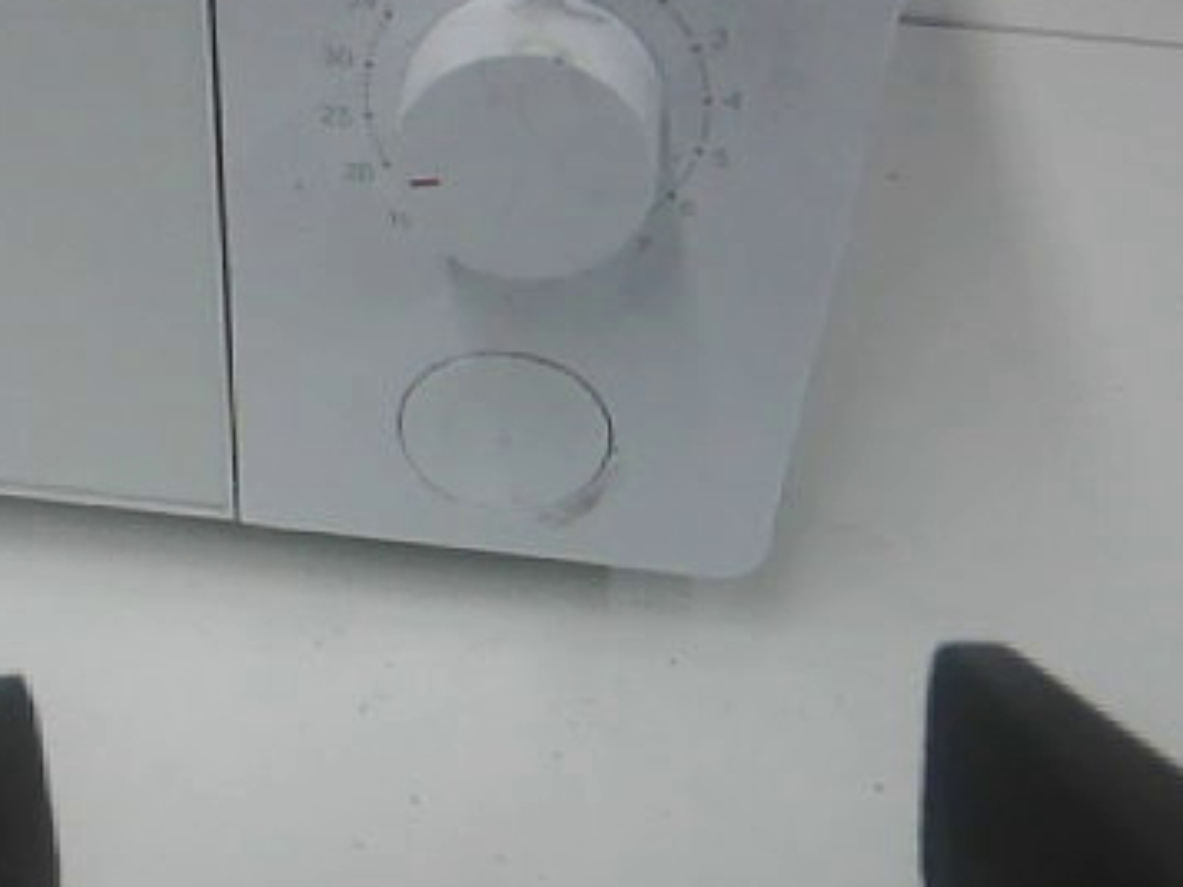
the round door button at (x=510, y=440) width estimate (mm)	35
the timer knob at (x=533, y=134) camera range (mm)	219
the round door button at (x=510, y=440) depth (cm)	27
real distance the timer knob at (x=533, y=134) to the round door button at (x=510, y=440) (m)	0.07
